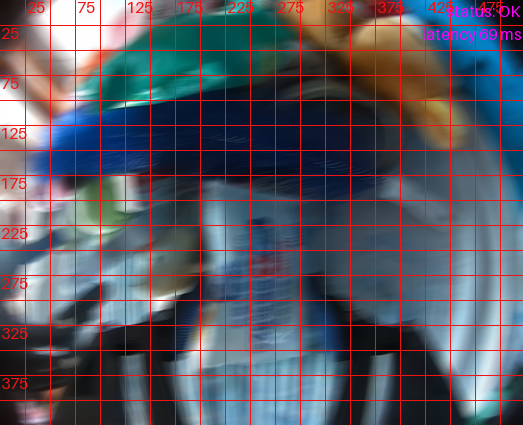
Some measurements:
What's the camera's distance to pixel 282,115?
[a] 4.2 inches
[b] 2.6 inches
a
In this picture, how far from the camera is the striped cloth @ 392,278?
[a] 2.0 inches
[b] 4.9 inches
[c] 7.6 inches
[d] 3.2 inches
b
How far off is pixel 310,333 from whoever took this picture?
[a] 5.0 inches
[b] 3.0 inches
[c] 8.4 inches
a
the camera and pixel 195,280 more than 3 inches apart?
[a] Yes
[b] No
a
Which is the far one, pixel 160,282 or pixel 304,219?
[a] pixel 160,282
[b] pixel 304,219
b
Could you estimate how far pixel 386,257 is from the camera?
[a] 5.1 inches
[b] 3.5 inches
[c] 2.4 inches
a
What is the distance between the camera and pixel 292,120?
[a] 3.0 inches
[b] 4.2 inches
b
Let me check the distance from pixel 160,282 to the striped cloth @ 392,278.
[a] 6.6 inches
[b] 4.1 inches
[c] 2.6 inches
a
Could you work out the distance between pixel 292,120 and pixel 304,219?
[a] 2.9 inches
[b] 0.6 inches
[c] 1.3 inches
a
